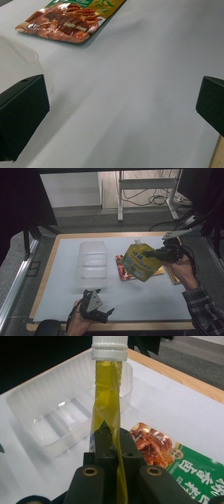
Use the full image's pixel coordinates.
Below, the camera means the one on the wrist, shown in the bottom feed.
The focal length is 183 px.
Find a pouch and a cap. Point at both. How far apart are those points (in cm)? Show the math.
Pouch: pixel (107, 399), depth: about 11.2 cm
Cap: pixel (108, 344), depth: about 9.7 cm
Difference in the image plane: about 2.7 cm
Depth difference = 11.2 - 9.7 = 1.5 cm
Distance = sqrt(difference in the image plane^2 + depth difference^2) = sqrt(2.7^2 + 1.5^2) = 3.1 cm
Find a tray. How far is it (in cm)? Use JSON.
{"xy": [60, 415], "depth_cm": 43.3}
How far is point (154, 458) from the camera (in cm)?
30.9
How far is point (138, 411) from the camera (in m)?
0.399
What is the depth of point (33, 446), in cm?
39.0
